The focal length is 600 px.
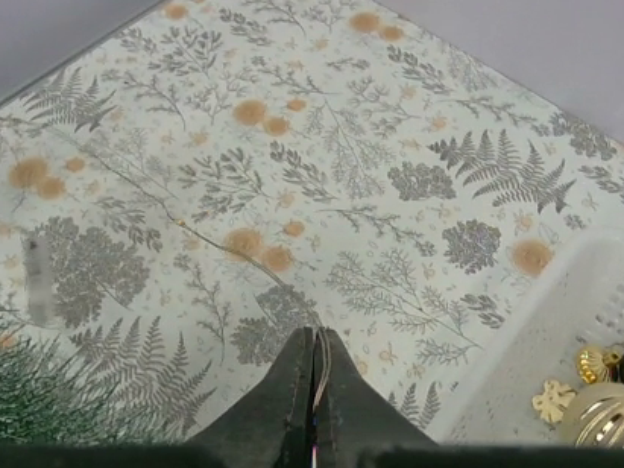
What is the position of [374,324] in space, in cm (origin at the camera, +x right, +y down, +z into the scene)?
(5.8, 8.5, 55.2)

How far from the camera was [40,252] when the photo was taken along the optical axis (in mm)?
629

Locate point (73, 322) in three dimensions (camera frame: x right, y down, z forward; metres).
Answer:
(-0.234, 0.087, 0.580)

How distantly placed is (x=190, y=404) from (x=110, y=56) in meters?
0.488

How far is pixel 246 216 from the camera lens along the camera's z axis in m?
0.630

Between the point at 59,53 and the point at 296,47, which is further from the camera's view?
the point at 59,53

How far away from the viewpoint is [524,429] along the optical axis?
484mm

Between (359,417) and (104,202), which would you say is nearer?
(359,417)

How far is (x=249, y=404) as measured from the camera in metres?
0.094

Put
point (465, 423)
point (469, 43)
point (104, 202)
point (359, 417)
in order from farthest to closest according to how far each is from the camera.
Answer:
point (469, 43), point (104, 202), point (465, 423), point (359, 417)

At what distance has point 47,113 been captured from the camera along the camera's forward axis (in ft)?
2.429

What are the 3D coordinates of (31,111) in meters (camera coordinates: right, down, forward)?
(-0.348, -0.151, 0.745)

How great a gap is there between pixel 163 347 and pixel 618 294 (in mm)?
406

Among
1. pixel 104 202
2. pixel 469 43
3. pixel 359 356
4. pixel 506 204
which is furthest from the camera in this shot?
pixel 469 43

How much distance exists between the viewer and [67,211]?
2.148 ft

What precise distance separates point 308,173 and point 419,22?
26.8 cm

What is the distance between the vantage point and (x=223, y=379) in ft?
1.757

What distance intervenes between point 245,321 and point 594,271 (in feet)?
1.018

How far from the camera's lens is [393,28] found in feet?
2.522

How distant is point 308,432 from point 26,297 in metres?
0.594

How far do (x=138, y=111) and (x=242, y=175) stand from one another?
0.170 m

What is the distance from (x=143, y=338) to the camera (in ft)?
1.853

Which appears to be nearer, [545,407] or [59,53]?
[545,407]
